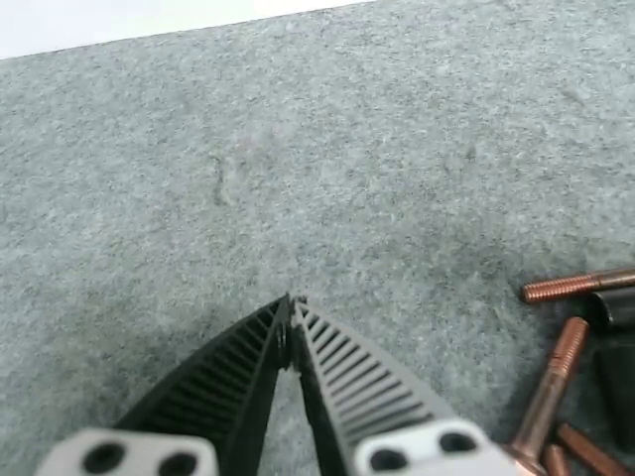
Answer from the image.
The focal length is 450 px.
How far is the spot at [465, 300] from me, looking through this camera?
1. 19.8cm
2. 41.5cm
1.
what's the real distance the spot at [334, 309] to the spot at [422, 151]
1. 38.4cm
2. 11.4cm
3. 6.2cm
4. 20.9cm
2.
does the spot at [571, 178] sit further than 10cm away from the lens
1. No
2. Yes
2.
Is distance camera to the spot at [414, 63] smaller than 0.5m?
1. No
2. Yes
2.
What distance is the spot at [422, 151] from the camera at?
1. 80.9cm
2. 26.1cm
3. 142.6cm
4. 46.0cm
2.
